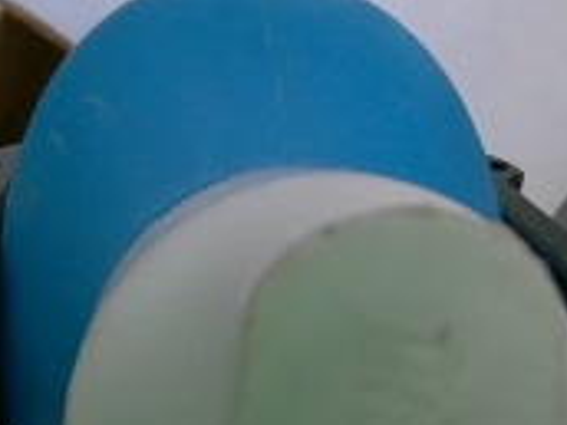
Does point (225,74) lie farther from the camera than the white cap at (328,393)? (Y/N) Y.
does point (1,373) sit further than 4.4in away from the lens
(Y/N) N.
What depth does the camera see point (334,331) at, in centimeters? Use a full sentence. The range from the camera to point (334,331) is 5.7cm.
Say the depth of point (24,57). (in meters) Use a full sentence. The estimated depth of point (24,57) from the camera is 0.308m.
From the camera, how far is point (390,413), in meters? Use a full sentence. The range from the camera to point (390,413) is 0.058m.
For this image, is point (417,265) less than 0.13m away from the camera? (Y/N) Y.
